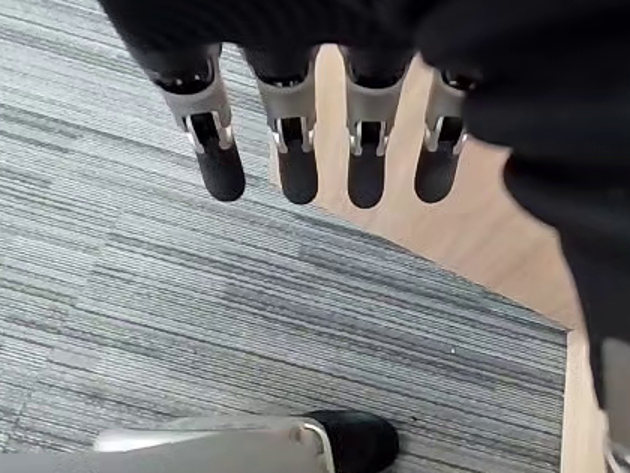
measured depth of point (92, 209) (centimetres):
60.1
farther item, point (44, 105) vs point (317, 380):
point (44, 105)
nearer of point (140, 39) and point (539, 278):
point (140, 39)
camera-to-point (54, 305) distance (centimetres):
54.6
